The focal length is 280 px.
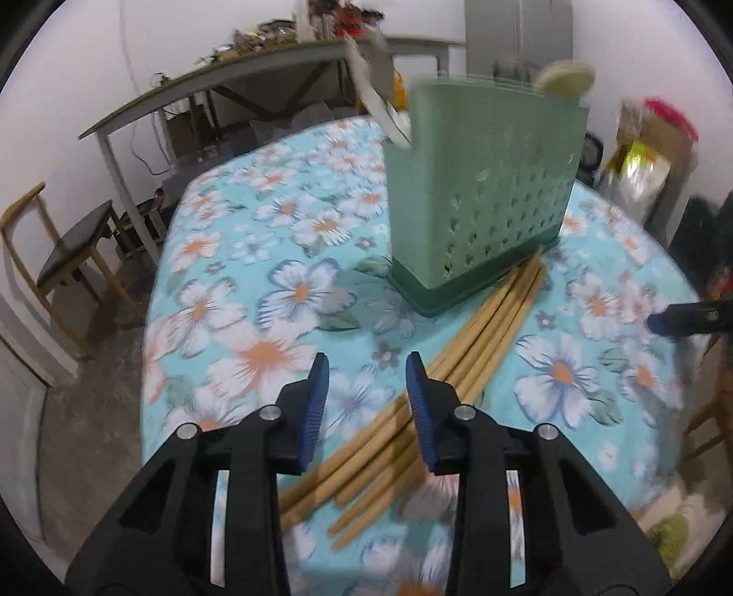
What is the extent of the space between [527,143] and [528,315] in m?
0.12

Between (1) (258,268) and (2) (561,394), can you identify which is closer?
(2) (561,394)

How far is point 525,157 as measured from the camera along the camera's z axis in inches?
5.55

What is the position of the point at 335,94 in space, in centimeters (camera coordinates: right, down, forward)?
(-20.7, -125.5, 147.1)

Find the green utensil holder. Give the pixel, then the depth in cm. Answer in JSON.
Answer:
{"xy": [481, 192], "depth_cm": 14.2}

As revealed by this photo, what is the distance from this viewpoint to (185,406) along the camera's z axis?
0.14m

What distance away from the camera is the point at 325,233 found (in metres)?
0.25

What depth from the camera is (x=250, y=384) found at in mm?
149

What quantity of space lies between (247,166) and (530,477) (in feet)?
1.60

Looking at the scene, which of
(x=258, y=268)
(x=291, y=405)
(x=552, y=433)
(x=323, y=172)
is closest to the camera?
(x=552, y=433)

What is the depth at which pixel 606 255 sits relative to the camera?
21.1 cm

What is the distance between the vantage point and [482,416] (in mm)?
74

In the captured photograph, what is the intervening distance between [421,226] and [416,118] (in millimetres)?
60

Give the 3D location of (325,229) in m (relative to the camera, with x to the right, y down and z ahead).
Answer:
(-0.039, -0.058, 0.254)

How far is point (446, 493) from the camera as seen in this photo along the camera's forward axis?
0.344 feet

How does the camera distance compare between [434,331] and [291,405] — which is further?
[434,331]

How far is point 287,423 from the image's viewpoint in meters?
0.07

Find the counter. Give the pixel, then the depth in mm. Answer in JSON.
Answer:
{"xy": [257, 293], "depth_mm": 200}

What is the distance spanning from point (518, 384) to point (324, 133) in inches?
18.36
